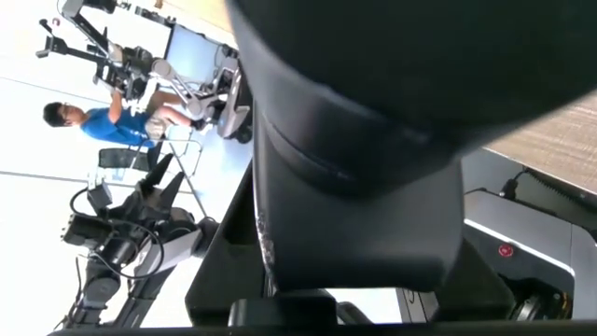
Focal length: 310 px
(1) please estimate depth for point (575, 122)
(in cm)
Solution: 28.6 cm
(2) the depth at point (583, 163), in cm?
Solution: 27.6 cm
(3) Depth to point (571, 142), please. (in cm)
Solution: 28.5 cm
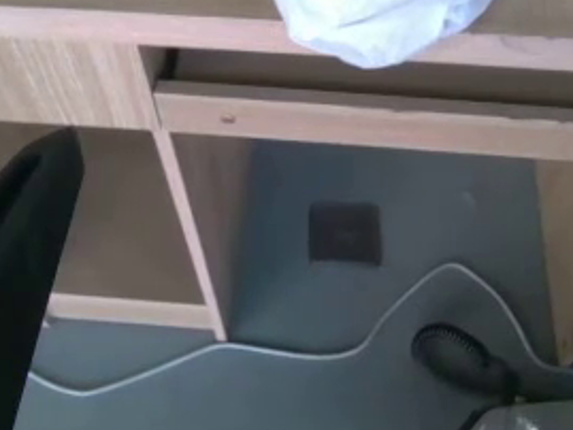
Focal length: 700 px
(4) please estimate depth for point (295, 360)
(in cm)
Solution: 105.6 cm
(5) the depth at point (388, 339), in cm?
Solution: 107.1 cm
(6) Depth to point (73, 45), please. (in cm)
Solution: 49.2 cm
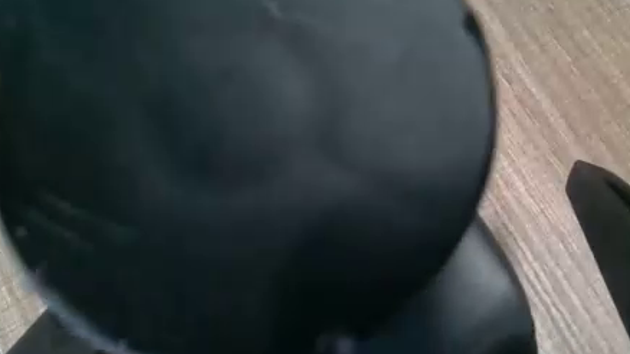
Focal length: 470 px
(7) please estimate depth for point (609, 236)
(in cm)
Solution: 9.5 cm
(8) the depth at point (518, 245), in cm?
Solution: 15.3 cm
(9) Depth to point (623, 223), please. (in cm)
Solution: 8.8 cm
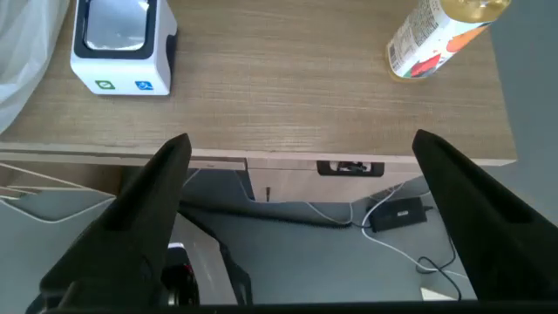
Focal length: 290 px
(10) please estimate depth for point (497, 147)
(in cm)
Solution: 36.5 cm
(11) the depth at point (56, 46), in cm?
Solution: 36.7 cm
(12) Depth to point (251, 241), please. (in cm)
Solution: 100.4 cm
